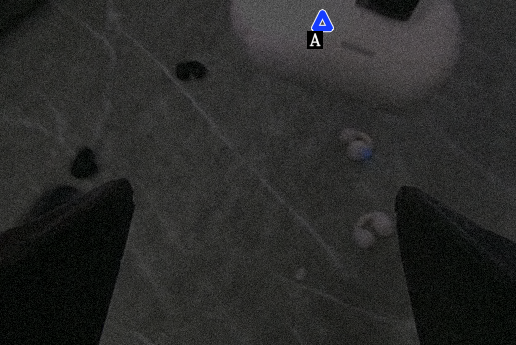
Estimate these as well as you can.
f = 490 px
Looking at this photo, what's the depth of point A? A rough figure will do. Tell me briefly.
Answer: Somewhere near 5 inches.
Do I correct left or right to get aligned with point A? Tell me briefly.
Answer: Right, no doubt.
